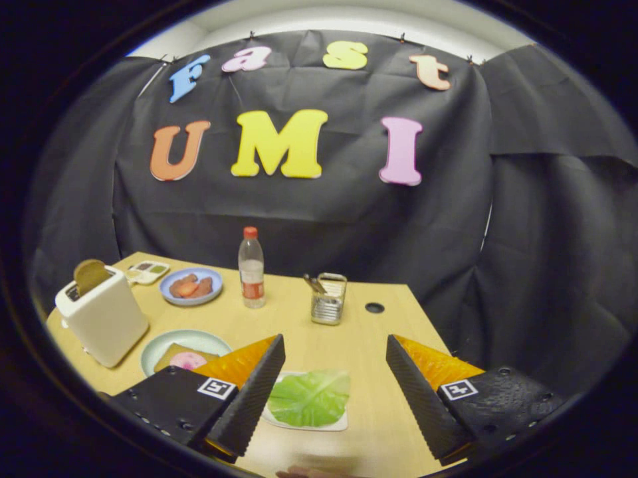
Input: For this photo, is the leafy greens at pixel 310,397 or the blue plate at pixel 191,287 closer to the camera?
Output: Should be the leafy greens.
Input: Give the depth of the bottle at pixel 251,269 relative to the camera.
Output: The depth is 482 millimetres.
Input: Can you tell how far the metal holder at pixel 328,299 is from the camera?
Output: Estimated at 474 millimetres.
Input: In this picture, how far from the camera is the table at pixel 367,346?
Output: 389 millimetres, roughly.
Input: Relative to the camera, is pixel 187,318 nearer than pixel 337,254? Return a boolean.
Output: True
Input: Find the distance between pixel 449,133 and the camera.
Output: 637 millimetres or so.
Input: How far does pixel 363,254 lie from the point of view of this shot?
Output: It's roughly 816 millimetres from the lens.
